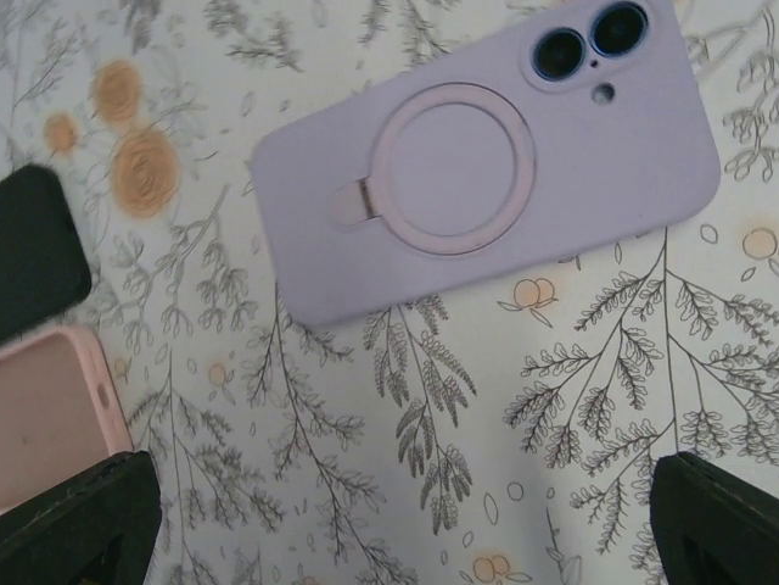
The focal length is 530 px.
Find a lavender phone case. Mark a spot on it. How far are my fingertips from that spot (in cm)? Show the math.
Where the fingertips would meet: pixel (406, 481), depth: about 9.5 cm
Lavender phone case: pixel (468, 173), depth: about 17.7 cm
Forward = object depth - fingertip depth = 17.7 - 9.5 = 8.2 cm
Right of the fingertips: about 2.2 cm
Down from the fingertips: about -7.4 cm
Distance = sqrt(forward^2 + right^2 + down^2) = sqrt(8.2^2 + 2.2^2 + (-7.4)^2) = 11.3 cm
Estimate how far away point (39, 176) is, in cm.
24.7
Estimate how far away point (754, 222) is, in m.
0.16
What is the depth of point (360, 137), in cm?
19.0
